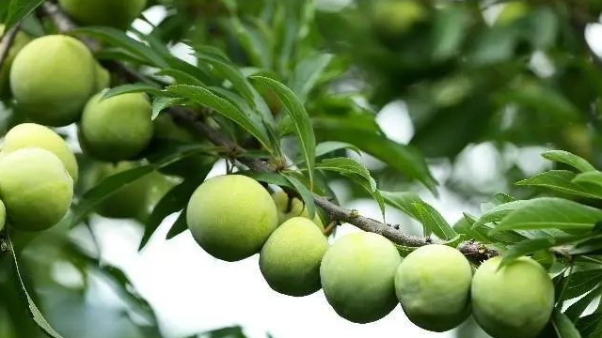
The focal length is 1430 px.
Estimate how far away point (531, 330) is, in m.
0.595
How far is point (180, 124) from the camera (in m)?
0.748
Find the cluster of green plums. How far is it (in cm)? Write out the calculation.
Pixel: (367, 265)
Endpoints: (186, 211), (547, 318)
Apparent span = √((547 − 186)² + (318 − 211)²) = 377 px
Actual span ≈ 16.3 cm
Depth = focal length × actual span ÷ apparent span = 1430 × 16.3 ÷ 377 = 61.8 cm
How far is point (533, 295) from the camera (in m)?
0.586
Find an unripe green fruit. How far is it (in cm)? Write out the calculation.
Pixel: (231, 217)
Endpoints: (186, 212), (277, 221)
Apparent span = √((277 − 186)² + (221 − 212)²) = 91 px
Actual span ≈ 4.2 cm
Depth = focal length × actual span ÷ apparent span = 1430 × 4.2 ÷ 91 = 66.0 cm
